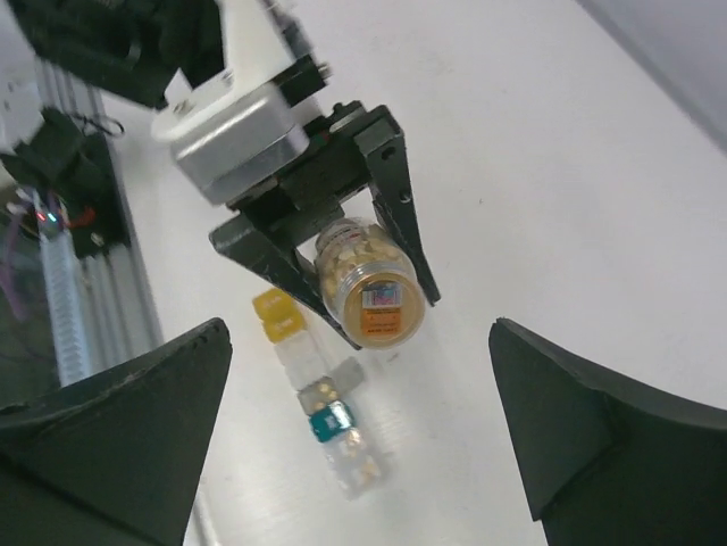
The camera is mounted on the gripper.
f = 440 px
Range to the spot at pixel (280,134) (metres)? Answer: 0.147
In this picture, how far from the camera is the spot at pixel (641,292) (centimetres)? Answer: 47.9
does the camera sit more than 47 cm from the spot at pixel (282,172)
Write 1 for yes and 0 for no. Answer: 0
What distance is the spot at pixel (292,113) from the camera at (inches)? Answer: 5.8
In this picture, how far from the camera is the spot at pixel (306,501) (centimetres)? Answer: 43.4
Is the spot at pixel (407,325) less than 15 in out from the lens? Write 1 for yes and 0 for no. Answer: 1
